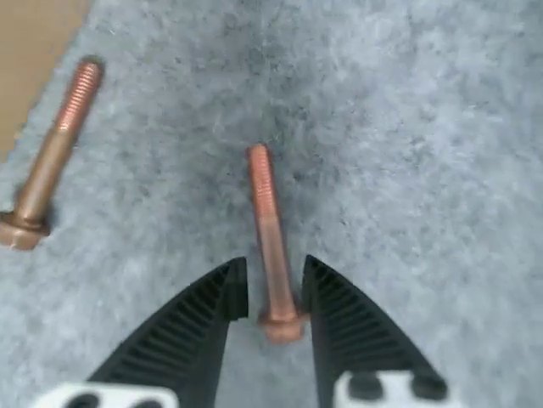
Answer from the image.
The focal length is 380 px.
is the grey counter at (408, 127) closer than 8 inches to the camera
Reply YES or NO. YES
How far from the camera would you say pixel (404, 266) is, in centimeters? 15.5 centimeters
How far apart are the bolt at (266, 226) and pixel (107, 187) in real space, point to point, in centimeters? 6.7 centimeters
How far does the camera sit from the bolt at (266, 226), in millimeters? 146 millimeters
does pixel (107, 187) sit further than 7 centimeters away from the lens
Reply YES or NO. YES
